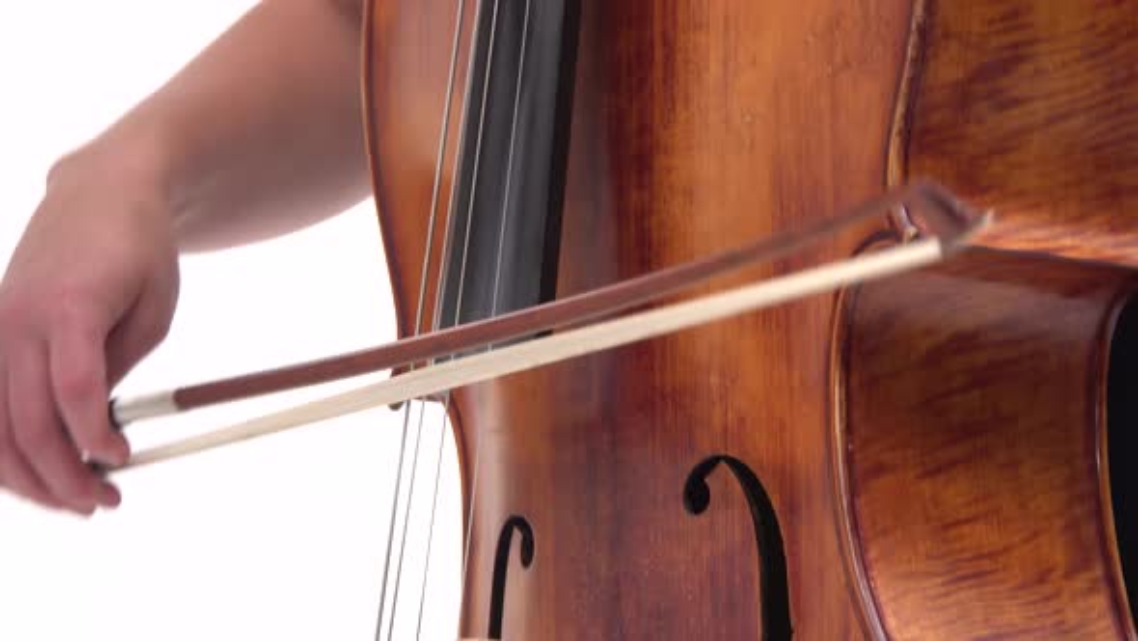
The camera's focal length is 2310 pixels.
Q1. what depth is the bow stick at
(Unit: metres)
A1. 1.52 m

Q2. Quick one: depth of the spot at column 1017, row 172? (Unit: metres)
A2. 1.77 m

Q3. The spot at column 892, row 504 is how far from the camera? (Unit: metres)
A3. 1.71 m

